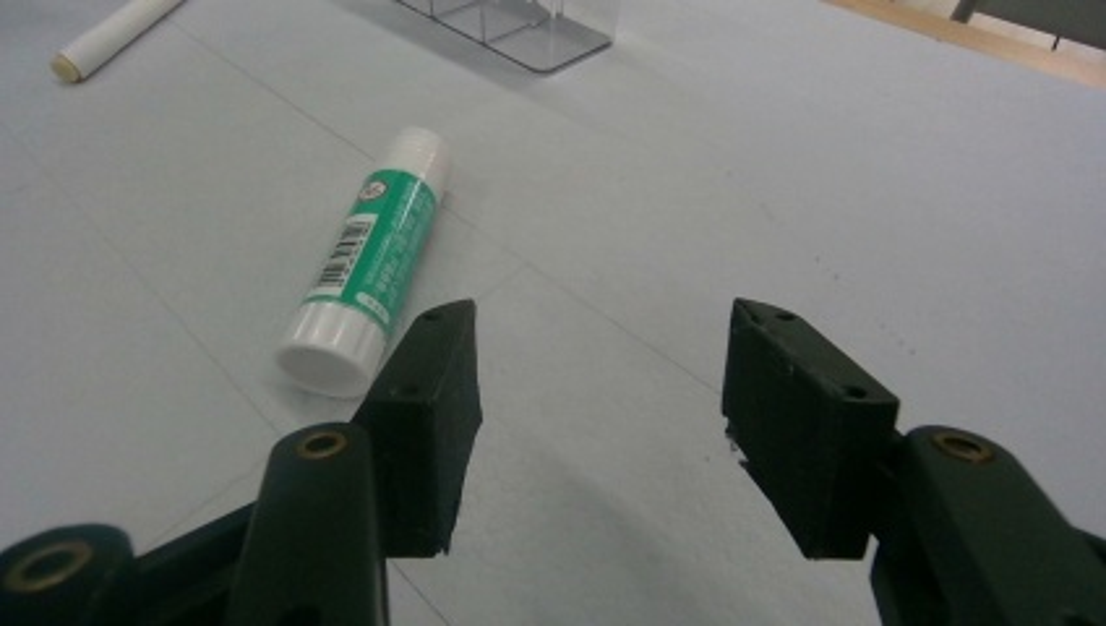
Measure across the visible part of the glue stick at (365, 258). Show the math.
Actual span: about 2.2 cm
Edges: (336, 244), (409, 280)
Span in the image = sqrt((409 - 336)^2 + (280 - 244)^2) = 81 px
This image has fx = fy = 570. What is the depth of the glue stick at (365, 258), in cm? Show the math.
Depth = focal length * actual span / span in the image = 570 * 2.2 / 81 = 15.5 cm
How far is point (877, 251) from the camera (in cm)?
20.8
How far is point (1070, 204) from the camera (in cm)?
23.2
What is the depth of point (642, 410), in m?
0.160
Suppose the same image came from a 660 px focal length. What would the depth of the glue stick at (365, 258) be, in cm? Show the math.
Depth = focal length * actual span / span in the image = 660 * 2.2 / 81 = 17.9 cm
